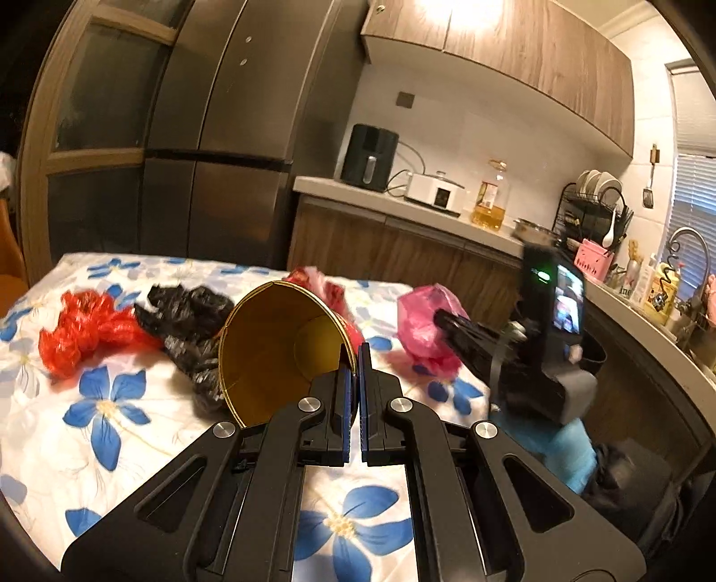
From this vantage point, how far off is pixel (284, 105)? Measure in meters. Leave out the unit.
0.696
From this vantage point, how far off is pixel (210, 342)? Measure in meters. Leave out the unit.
0.206
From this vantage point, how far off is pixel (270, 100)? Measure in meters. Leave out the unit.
0.692
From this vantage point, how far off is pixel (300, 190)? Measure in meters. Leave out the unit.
0.900
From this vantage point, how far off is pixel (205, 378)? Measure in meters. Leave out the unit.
0.175
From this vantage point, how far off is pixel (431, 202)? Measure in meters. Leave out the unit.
1.078
